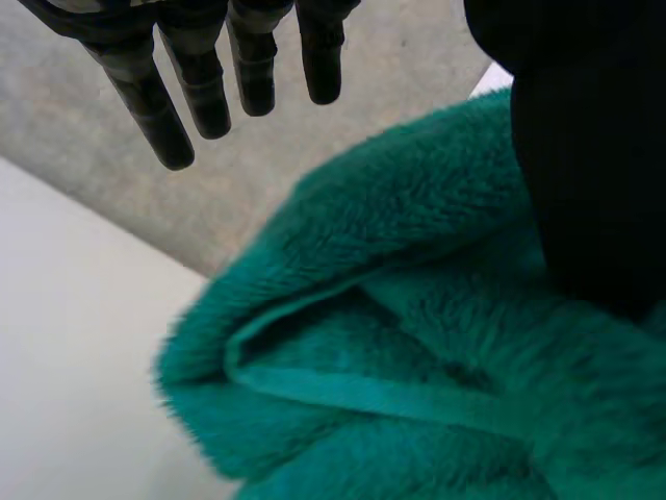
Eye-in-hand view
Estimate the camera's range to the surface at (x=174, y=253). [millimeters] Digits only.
491

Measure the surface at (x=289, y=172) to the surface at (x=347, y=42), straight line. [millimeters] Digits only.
160

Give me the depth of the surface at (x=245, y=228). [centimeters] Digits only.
49.4

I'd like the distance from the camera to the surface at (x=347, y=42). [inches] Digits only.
18.1

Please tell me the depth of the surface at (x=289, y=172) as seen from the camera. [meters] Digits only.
0.484

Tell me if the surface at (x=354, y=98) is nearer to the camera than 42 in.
Yes.

